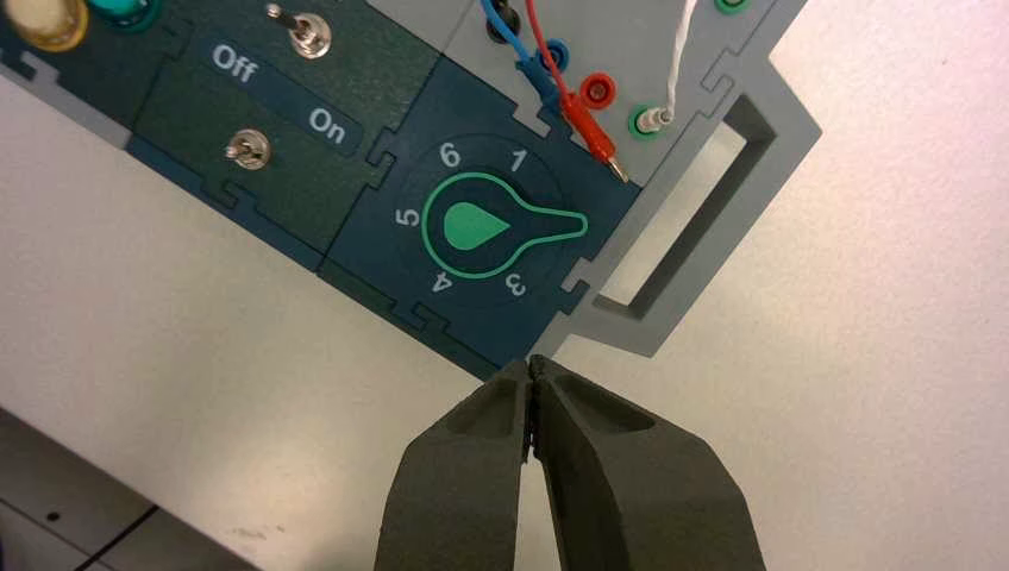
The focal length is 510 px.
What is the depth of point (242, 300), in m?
0.322
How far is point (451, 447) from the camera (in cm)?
8.2
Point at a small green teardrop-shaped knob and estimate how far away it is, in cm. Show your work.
Location: (482, 226)
Endpoints: (445, 215), (489, 240)
Span in pixels = sqrt((489 - 445)**2 + (240 - 215)**2) = 51 px
Real span ~ 2.0 cm
Depth = focal length * real span / span in pixels = 510 * 2.0 / 51 = 20.0 cm
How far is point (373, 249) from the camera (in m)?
0.222
